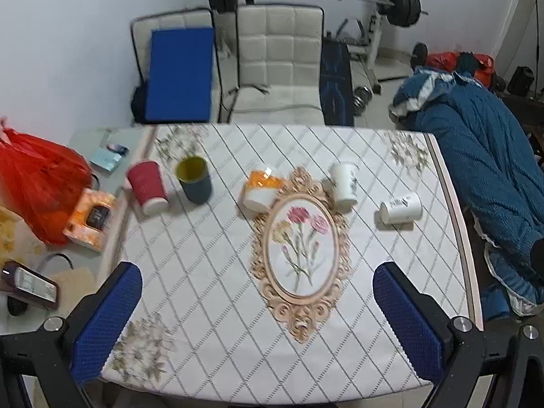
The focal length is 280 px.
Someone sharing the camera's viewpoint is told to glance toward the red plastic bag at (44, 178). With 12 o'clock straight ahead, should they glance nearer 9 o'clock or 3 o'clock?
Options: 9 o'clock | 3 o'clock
9 o'clock
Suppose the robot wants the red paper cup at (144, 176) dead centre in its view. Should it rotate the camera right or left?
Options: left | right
left
